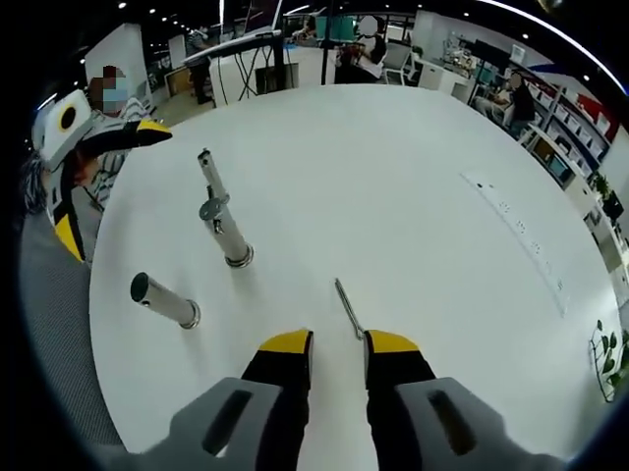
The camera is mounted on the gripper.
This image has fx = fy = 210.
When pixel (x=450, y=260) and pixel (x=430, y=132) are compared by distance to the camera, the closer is pixel (x=450, y=260).
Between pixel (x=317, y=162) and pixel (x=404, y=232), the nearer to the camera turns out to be pixel (x=404, y=232).
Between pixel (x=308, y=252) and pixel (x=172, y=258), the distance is 0.14 m.
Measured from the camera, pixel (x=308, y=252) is 0.18 m away.
